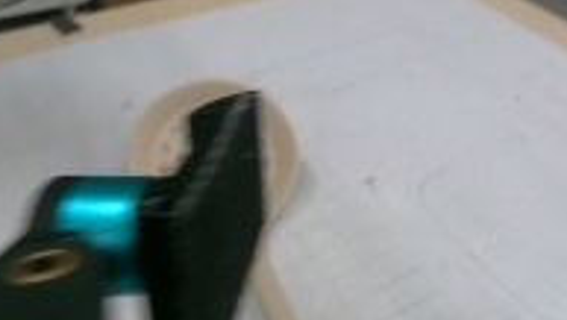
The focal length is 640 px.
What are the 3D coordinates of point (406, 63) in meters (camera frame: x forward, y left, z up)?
(0.533, -0.106, 0.083)

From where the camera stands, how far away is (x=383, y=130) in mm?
459

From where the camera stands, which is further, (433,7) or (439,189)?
(433,7)

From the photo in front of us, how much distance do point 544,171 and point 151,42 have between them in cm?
36.2

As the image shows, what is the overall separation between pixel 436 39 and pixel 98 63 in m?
0.296

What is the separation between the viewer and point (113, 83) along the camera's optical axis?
53.7 centimetres

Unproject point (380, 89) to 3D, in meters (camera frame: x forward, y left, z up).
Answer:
(0.502, -0.078, 0.057)

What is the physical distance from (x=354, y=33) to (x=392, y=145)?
0.175 meters

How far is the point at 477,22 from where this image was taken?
1.920ft

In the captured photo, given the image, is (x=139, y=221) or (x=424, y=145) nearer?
(x=139, y=221)

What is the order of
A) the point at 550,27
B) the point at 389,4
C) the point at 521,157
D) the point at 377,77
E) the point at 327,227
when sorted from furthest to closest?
the point at 389,4 > the point at 550,27 > the point at 377,77 > the point at 521,157 > the point at 327,227

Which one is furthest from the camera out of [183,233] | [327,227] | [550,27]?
[550,27]

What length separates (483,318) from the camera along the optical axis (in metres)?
0.322

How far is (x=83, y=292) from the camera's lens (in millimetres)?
65

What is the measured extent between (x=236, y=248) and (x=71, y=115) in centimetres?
44.0

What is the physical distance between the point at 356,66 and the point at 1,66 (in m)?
0.304

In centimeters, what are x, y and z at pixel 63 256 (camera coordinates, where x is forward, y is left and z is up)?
(7.0, 2.2, -1.0)

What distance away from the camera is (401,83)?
1.667ft

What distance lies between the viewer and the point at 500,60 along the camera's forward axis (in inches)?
20.70

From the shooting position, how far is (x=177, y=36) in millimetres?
597

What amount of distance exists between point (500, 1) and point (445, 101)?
22.5cm

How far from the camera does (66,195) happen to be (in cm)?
8.4

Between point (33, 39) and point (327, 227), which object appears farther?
point (33, 39)
